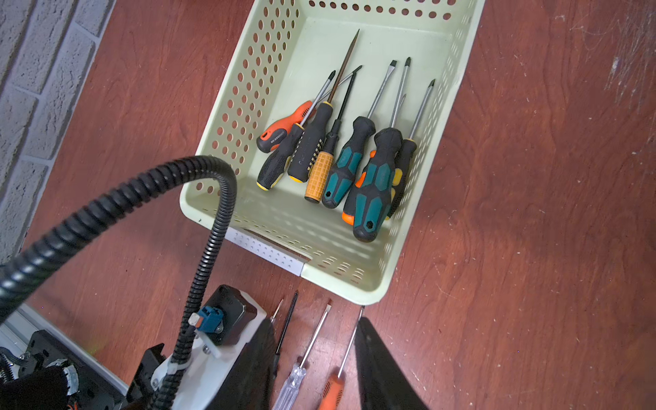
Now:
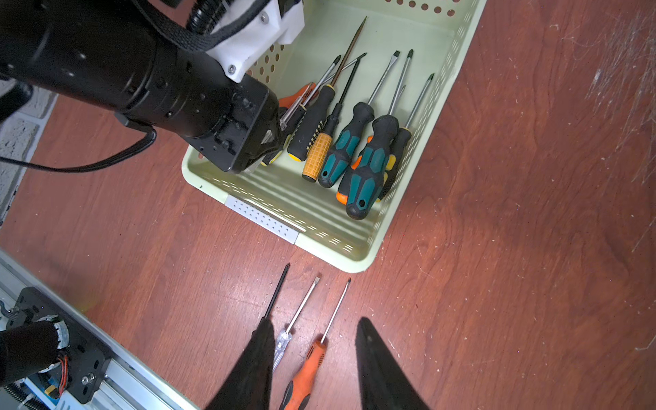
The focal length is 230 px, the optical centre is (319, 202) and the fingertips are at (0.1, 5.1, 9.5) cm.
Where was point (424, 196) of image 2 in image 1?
[436, 210]
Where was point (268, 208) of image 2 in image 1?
[271, 235]
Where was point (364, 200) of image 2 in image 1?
[372, 221]
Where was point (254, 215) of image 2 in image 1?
[255, 247]
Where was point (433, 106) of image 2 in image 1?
[438, 116]
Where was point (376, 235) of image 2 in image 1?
[389, 259]
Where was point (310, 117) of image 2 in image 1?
[308, 136]
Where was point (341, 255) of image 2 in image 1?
[352, 285]
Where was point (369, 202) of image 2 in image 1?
[378, 222]
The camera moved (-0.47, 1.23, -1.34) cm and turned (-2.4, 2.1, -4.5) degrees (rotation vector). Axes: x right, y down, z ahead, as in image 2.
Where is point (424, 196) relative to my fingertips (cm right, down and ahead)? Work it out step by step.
Same point in image 1: (436, 210)
Lens distortion: small, but non-square pixels can throw off triangulation
Depth ≈ 26.1 cm
Right of the camera = (x − centre x) × depth / focal length = (424 − 319) × 26.1 / 230 = 11.9 cm
Down from the camera = (y − centre y) × depth / focal length = (196 − 202) × 26.1 / 230 = -0.7 cm
Offset = (right, down, depth) − fingertips = (11.9, -0.7, 26.1) − (0.1, 5.1, 9.5) = (11.8, -5.8, 16.6) cm
Would the fingertips close on that exact spot? no
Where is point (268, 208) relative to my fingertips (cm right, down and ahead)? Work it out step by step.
Same point in image 1: (271, 235)
Lens distortion: small, but non-square pixels can throw off triangulation
Depth ≈ 24.9 cm
Right of the camera = (x − centre x) × depth / focal length = (268 − 319) × 24.9 / 230 = -5.5 cm
Down from the camera = (y − centre y) × depth / focal length = (208 − 202) × 24.9 / 230 = 0.6 cm
Offset = (right, down, depth) − fingertips = (-5.5, 0.6, 24.9) − (0.1, 5.1, 9.5) = (-5.6, -4.5, 15.4) cm
Would the fingertips close on that exact spot? no
